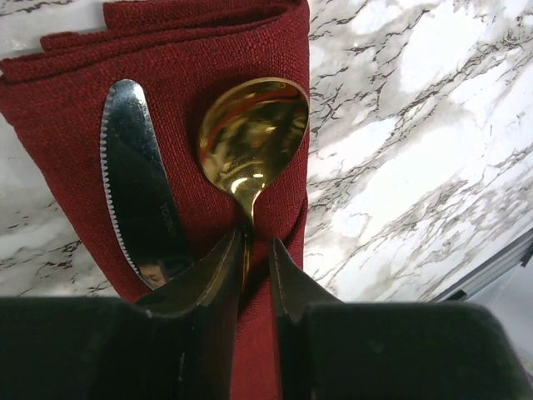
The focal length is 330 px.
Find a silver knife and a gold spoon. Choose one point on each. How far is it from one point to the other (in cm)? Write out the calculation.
Silver knife: at (143, 212), depth ≈ 11.0 cm
Gold spoon: at (252, 129), depth ≈ 10.9 cm
Gap in the image plane ≈ 4.6 cm
Depth gap = 11.0 − 10.9 = 0.1 cm
Straight-line distance = √(gap in the image plane² + depth gap²) = √(4.6² + 0.1²) = 4.6 cm
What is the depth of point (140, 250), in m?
0.12
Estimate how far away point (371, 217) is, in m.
0.23
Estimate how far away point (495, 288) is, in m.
0.61
